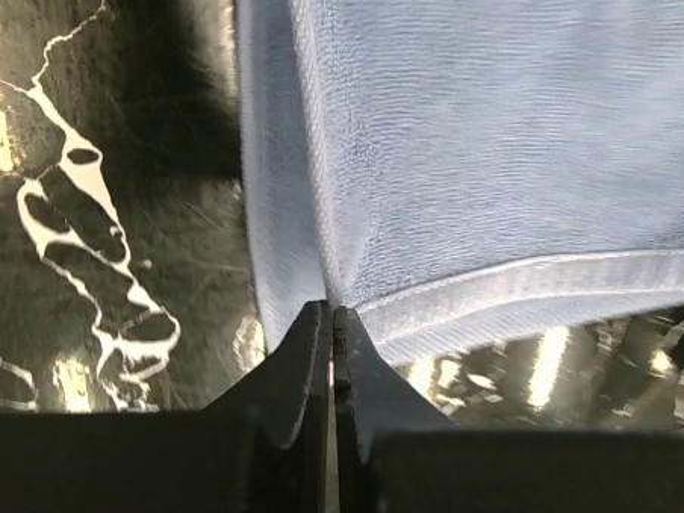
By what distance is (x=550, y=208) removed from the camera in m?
0.207

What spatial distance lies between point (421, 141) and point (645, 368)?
19.7 cm

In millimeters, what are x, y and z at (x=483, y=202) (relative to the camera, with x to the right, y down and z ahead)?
(47, -18, 197)

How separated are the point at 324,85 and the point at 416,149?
37 millimetres

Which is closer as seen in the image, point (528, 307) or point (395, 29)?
point (395, 29)

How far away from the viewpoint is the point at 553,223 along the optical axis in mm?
210

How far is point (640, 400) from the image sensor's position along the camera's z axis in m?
0.315

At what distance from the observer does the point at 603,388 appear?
0.970 ft

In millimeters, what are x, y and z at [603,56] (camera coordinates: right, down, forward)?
(80, -61, 178)

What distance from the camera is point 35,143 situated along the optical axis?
14.6 centimetres

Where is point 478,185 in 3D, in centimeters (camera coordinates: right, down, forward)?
(4.5, -2.3, 19.3)

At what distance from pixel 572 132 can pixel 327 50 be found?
88 mm

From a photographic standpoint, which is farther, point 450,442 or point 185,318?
point 185,318

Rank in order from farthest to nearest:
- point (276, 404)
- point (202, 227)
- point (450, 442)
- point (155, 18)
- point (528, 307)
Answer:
1. point (528, 307)
2. point (202, 227)
3. point (155, 18)
4. point (276, 404)
5. point (450, 442)

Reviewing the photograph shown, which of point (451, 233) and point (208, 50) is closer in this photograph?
point (208, 50)

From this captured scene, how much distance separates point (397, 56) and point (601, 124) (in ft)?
0.253

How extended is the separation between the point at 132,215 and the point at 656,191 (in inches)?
7.11

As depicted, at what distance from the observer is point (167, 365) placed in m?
0.199

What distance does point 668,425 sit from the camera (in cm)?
34.0

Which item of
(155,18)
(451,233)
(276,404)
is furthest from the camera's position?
(451,233)

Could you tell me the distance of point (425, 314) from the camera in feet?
0.700

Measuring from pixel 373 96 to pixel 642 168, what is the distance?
0.106m

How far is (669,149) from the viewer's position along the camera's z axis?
20.4 cm
